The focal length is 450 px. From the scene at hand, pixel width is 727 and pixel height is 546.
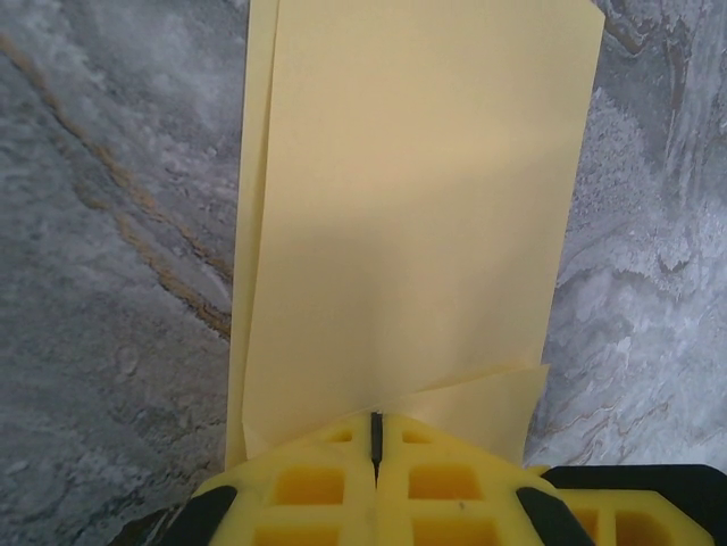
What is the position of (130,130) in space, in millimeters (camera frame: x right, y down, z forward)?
(-31, -18, 57)

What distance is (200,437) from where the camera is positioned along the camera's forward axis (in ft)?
0.234

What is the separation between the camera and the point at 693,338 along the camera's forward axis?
239mm

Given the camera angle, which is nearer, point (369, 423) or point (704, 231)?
point (369, 423)

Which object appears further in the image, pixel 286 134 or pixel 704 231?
pixel 704 231

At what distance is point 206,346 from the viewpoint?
69 millimetres

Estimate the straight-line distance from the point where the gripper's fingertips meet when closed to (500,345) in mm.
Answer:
46

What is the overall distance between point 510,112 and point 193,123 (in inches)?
2.88

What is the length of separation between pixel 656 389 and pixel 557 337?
0.115m

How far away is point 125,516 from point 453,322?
0.073 metres

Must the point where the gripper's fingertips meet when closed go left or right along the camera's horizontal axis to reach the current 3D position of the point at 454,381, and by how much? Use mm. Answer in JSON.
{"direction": "right", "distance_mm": 20}

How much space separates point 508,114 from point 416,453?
77mm

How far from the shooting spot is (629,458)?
0.210 m

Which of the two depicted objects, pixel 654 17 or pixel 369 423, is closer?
pixel 369 423

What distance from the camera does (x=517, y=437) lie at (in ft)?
0.448

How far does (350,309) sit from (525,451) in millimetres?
92

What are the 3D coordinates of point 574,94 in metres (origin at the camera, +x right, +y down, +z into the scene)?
(0.055, -0.048, 0.119)

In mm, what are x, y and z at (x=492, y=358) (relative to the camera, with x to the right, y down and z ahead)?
(33, 23, 119)

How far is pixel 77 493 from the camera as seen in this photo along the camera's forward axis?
2.42 inches

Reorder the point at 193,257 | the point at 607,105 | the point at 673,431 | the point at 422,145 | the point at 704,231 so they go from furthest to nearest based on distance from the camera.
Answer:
1. the point at 673,431
2. the point at 704,231
3. the point at 607,105
4. the point at 422,145
5. the point at 193,257

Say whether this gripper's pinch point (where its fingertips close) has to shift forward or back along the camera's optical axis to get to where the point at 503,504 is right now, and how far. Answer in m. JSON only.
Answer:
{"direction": "back", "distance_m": 0.034}

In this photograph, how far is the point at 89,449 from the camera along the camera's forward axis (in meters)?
0.061

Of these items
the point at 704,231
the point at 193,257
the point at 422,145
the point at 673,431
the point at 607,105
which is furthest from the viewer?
the point at 673,431

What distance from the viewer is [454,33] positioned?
0.290 ft

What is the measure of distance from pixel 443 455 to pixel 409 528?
1.9 centimetres

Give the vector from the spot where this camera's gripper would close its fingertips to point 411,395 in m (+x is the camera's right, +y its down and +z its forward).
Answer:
(0.008, -0.008, 0.008)

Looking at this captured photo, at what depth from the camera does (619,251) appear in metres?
0.157
